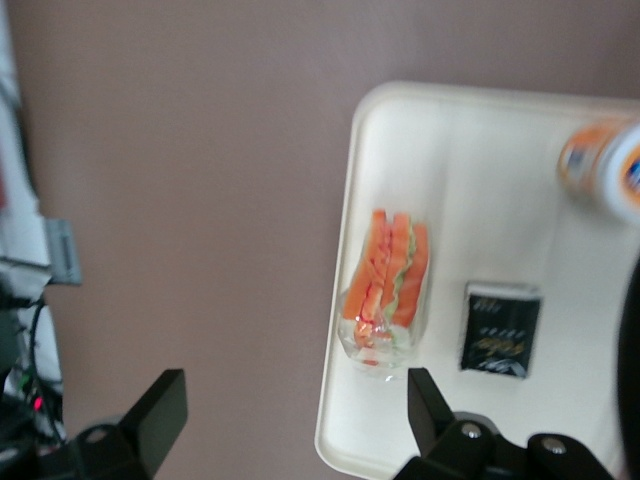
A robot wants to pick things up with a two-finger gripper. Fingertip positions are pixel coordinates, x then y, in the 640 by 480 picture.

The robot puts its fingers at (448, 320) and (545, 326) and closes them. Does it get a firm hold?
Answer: Yes

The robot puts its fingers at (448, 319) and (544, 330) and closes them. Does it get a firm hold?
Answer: Yes

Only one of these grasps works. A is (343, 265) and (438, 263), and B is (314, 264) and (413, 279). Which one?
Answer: A

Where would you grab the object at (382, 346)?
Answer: [[331, 297], [429, 311]]

